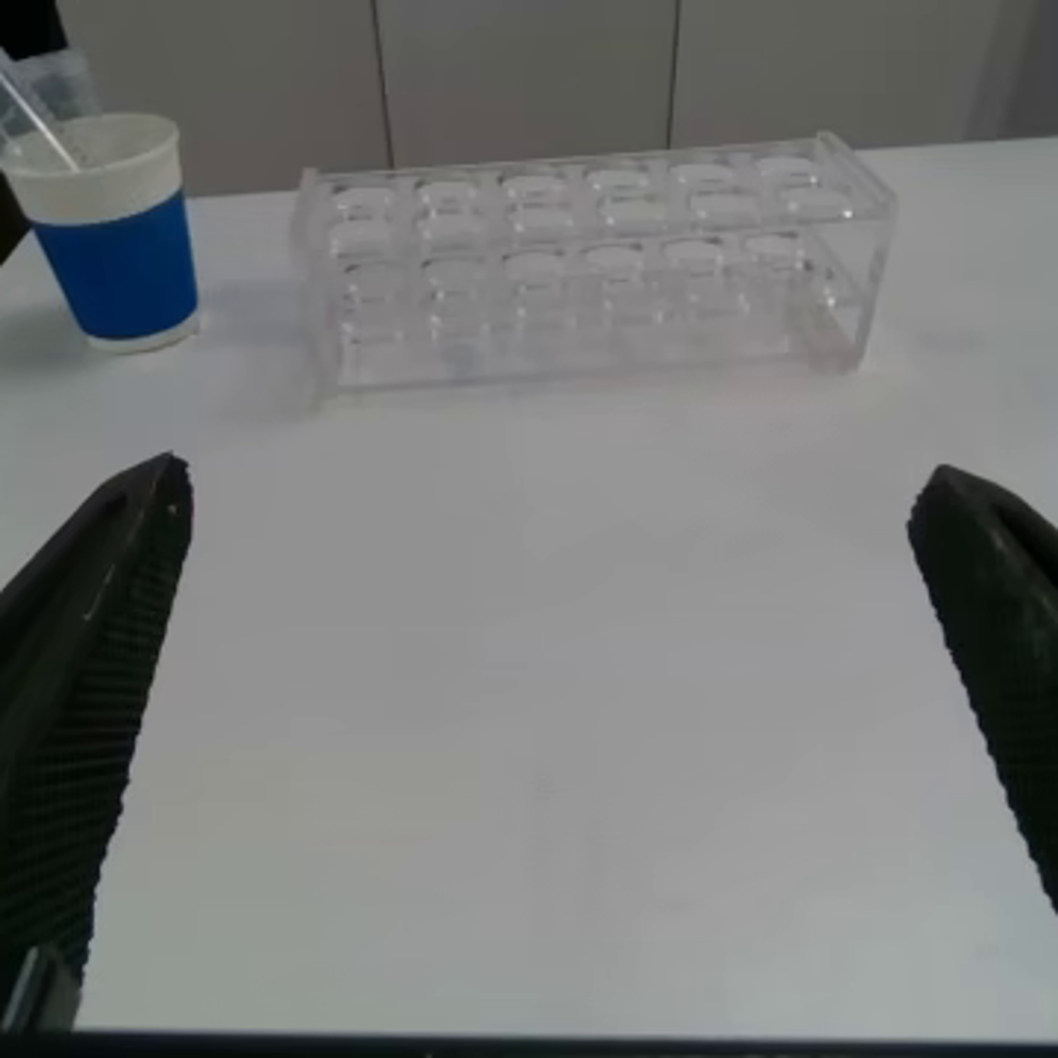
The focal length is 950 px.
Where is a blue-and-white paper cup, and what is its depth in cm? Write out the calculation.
Pixel: (104, 210)
Endpoints: (75, 121), (182, 336)
Size in the image = √((182 - 75)² + (336 - 121)²) = 240 px
Actual size ≈ 10.8 cm
Depth = focal length · actual size / size in the image = 950 · 10.8 / 240 = 42.8 cm
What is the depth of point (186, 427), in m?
0.41
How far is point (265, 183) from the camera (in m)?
1.28
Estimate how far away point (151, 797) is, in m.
0.27
